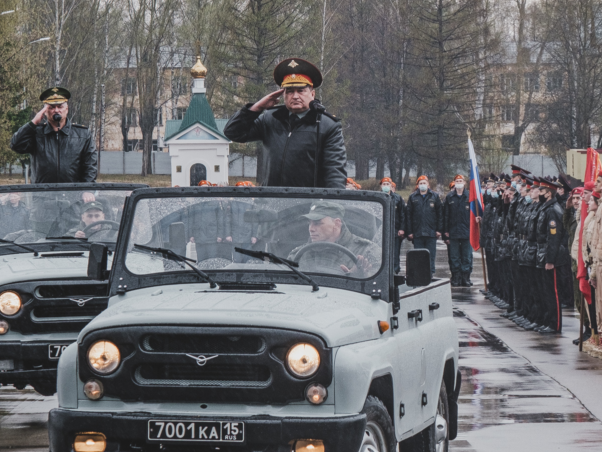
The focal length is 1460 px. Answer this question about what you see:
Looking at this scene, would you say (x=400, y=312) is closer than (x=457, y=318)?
Yes

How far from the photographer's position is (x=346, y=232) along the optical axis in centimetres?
827

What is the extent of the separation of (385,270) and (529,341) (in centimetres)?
1138

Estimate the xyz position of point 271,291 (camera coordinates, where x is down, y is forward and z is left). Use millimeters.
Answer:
(358, 7937, 160)

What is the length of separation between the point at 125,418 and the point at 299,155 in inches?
117

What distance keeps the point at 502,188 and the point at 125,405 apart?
21.6 meters

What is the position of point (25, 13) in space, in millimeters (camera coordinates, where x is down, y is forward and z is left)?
(-8582, 59037, 11160)

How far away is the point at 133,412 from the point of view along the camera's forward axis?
7.42 m

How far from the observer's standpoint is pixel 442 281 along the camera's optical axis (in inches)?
381

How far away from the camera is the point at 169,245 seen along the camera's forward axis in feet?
27.4

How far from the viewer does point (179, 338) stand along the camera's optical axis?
24.3ft

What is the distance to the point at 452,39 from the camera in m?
79.4

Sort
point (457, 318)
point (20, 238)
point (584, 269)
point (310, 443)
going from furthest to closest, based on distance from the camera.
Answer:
point (457, 318), point (584, 269), point (20, 238), point (310, 443)

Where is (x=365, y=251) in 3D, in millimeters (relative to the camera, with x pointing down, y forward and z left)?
(145, 8245, -366)

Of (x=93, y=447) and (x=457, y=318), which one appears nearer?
(x=93, y=447)

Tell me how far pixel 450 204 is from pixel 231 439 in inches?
962

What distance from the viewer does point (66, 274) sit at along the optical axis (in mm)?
11522

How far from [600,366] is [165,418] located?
980cm

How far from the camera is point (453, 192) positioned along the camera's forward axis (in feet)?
104

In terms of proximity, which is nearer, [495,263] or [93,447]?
[93,447]

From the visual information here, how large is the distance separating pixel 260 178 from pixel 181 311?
2.83 metres

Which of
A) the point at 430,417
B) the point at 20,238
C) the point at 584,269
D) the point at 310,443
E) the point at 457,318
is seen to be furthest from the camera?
the point at 457,318

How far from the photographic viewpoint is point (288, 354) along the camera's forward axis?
7296 millimetres
